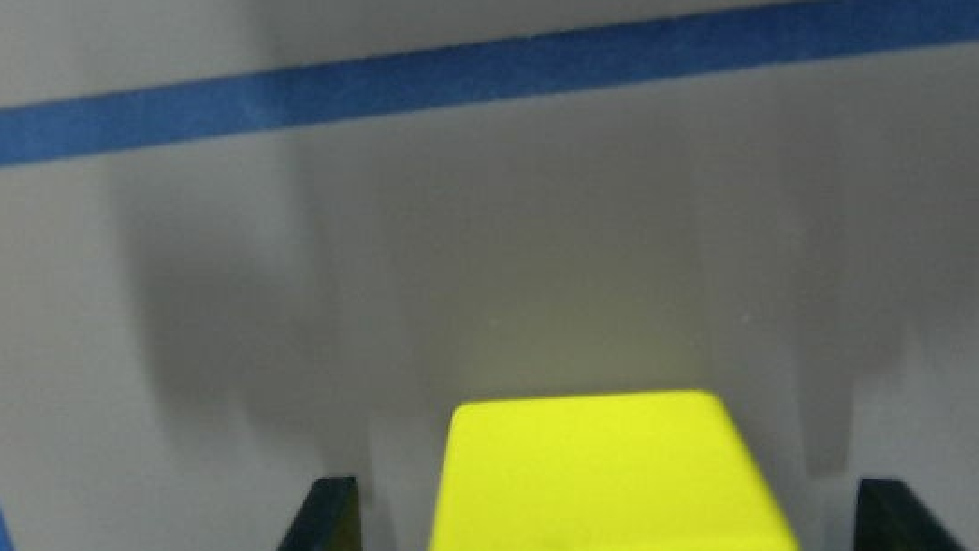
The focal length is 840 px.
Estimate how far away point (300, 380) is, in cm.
16.7
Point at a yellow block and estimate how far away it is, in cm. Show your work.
Position in the image: (611, 537)
Endpoints: (432, 526), (788, 526)
Apparent span = 788 - 432 = 356 px
Real span ~ 5.3 cm
Depth = focal length * real span / apparent span = 840 * 5.3 / 356 = 12.5 cm
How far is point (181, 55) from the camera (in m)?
0.15
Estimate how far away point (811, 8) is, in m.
0.15
